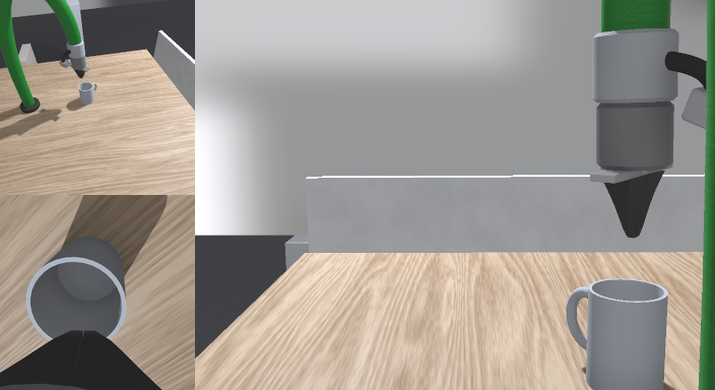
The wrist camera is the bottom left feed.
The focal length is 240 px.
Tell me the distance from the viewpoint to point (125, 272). Estimated at 0.233 m.
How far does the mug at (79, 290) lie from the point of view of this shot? Close to 0.239 m.
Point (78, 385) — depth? I'd estimate 0.068 m.
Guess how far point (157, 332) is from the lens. It's 0.254 m away.
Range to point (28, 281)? It's 0.244 m away.
